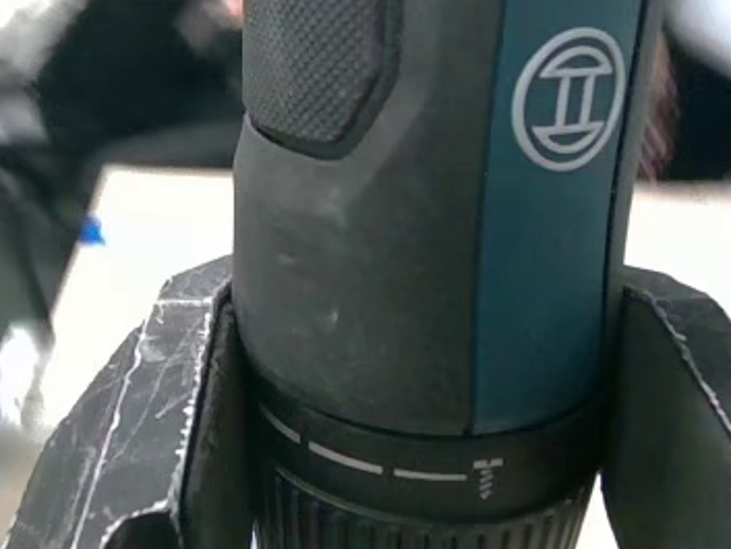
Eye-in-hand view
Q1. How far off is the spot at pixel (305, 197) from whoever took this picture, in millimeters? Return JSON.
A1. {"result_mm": 65}

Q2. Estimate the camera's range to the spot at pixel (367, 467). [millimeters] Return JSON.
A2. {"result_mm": 73}

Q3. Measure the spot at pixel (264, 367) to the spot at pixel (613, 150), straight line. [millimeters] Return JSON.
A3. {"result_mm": 36}

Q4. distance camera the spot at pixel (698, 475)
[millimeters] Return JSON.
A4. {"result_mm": 66}

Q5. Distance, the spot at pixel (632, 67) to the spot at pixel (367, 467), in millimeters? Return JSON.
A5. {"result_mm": 41}

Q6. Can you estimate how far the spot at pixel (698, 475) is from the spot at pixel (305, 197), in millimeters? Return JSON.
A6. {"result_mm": 38}

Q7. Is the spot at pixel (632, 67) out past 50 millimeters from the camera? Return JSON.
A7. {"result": true}

